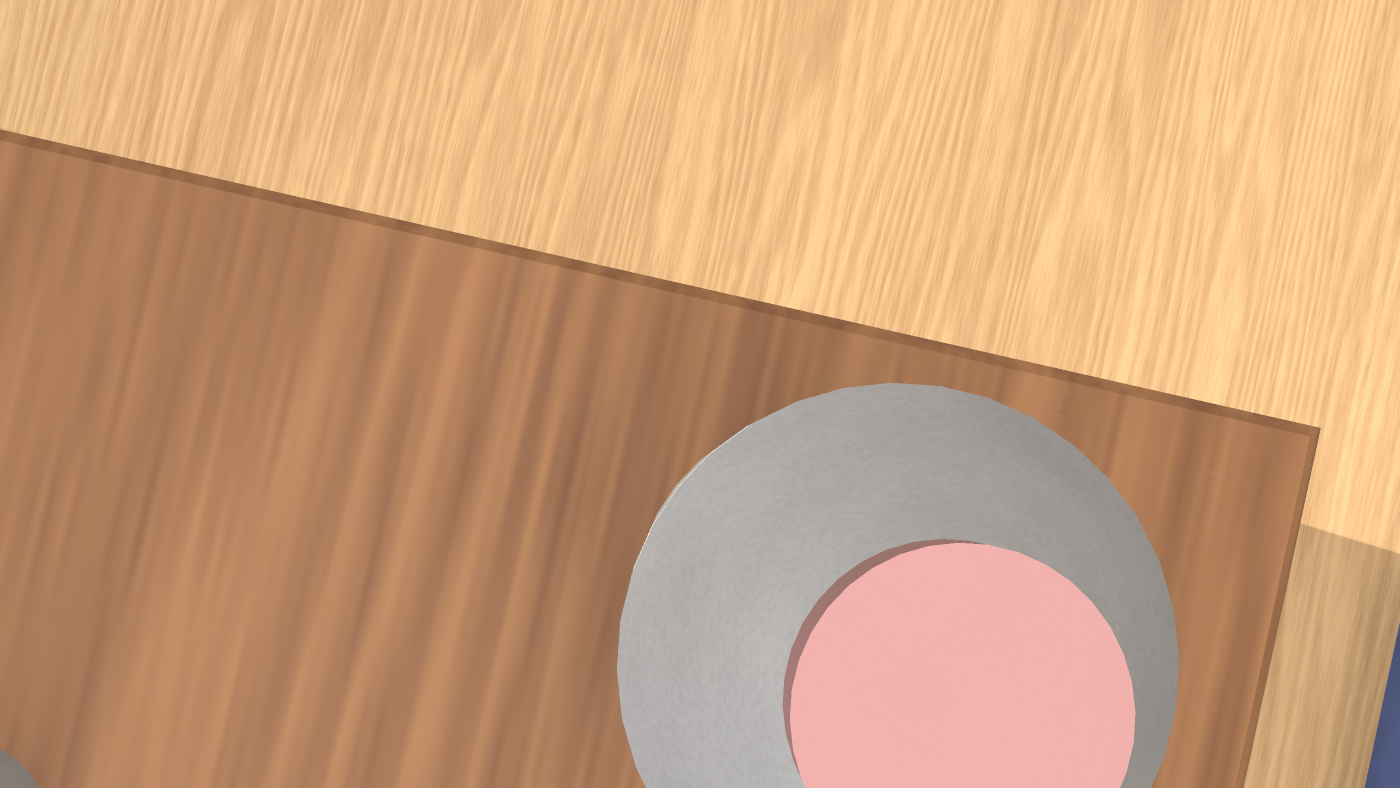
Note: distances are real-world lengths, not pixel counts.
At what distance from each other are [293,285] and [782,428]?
0.511 ft

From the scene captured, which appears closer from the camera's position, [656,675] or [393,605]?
[656,675]

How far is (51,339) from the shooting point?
1.263 ft

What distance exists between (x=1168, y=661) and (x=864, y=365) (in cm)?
14.1

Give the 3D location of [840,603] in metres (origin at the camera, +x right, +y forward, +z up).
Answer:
(0.012, 0.199, -0.018)

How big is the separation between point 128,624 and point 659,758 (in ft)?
0.53

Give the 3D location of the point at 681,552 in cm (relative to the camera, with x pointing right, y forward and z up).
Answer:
(-0.2, 24.8, -1.7)

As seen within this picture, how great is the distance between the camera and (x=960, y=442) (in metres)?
0.24

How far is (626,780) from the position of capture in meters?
0.38

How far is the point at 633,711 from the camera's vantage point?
0.25 meters

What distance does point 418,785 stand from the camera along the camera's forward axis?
38.3 centimetres

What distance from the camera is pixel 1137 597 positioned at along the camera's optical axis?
24.5cm

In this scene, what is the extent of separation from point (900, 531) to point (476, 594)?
6.72 inches

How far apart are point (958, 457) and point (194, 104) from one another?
979 millimetres

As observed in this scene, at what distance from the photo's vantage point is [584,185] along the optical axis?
116.5 centimetres

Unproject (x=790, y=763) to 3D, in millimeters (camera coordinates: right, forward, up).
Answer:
(9, 223, -36)

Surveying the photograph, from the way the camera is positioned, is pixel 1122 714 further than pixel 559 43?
No

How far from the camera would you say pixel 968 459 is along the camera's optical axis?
0.789 feet

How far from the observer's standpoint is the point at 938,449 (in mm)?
241

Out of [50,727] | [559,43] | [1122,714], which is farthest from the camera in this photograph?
[559,43]

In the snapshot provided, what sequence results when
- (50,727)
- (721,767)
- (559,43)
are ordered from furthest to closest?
(559,43) > (50,727) > (721,767)
